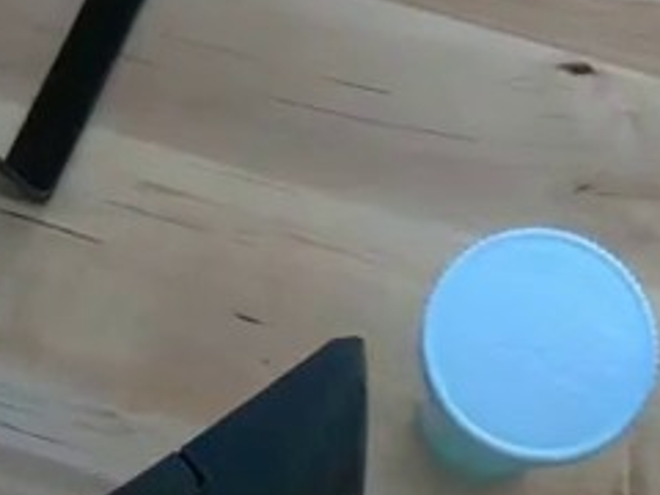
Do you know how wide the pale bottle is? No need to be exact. 26 millimeters.
